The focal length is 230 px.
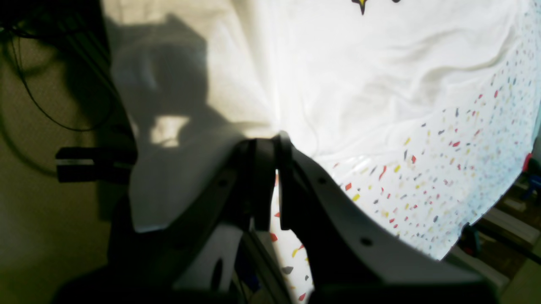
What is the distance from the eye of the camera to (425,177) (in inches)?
13.41

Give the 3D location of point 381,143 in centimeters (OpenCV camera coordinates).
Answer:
(11.6, -0.9, 24.4)

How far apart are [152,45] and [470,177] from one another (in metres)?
0.54

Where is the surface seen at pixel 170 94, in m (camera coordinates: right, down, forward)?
(-0.049, -0.028, 0.113)

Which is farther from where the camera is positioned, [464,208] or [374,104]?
[464,208]

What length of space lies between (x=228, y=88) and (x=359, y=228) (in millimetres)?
94

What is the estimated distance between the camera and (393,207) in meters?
0.33

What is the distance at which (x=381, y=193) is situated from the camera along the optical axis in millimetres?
298

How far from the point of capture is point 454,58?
0.26m

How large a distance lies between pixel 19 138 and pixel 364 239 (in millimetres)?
890

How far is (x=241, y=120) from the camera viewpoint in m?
0.13

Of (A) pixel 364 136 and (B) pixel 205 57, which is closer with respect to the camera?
(B) pixel 205 57

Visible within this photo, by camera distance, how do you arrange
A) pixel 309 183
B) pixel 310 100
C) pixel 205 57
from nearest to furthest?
pixel 309 183 < pixel 205 57 < pixel 310 100

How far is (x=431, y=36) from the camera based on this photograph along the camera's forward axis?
0.742ft

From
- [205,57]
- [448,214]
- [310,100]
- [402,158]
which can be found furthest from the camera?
[448,214]

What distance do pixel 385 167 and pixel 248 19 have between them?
235mm

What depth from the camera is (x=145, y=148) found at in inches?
4.57

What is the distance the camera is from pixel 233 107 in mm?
126

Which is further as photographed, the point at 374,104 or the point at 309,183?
the point at 374,104

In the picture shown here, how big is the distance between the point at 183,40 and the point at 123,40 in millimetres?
26

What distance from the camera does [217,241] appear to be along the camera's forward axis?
67 mm

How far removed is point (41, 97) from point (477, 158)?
3.286 feet

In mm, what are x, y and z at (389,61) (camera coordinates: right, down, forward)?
(100, -76, 194)
